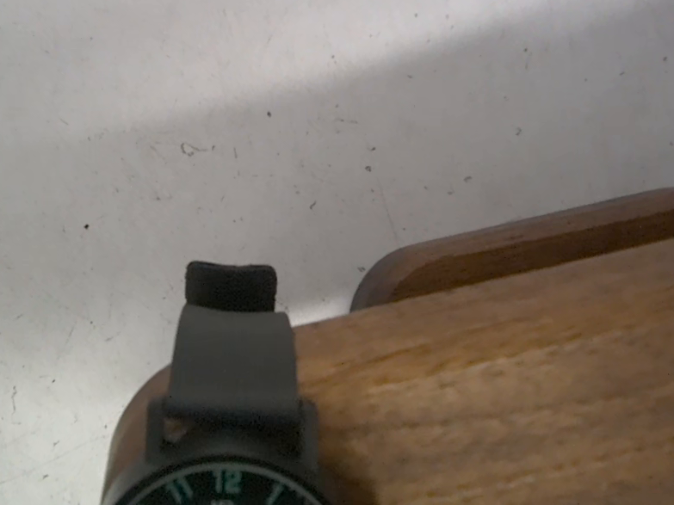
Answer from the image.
[request] What is the range offset of pixel (496,153) behind pixel (666,480)?
A: 4 inches
B: 8 inches
C: 2 inches
[reply] A
[request] How far into the scene is pixel (638,429), counting from the camera?
A: 4 inches
B: 7 inches
[reply] A
[request] What distance separates pixel (570,322) from pixel (252,108)?
A: 34 inches
B: 5 inches
C: 9 inches
D: 17 inches
[reply] B
[request] Depth check: which is nearer the camera, pixel (349,223) or pixel (138,217)?
A: pixel (349,223)
B: pixel (138,217)
[reply] B
[request] Which of these is closer to the viewer: pixel (570,322) or pixel (252,108)?
A: pixel (570,322)
B: pixel (252,108)
[reply] A
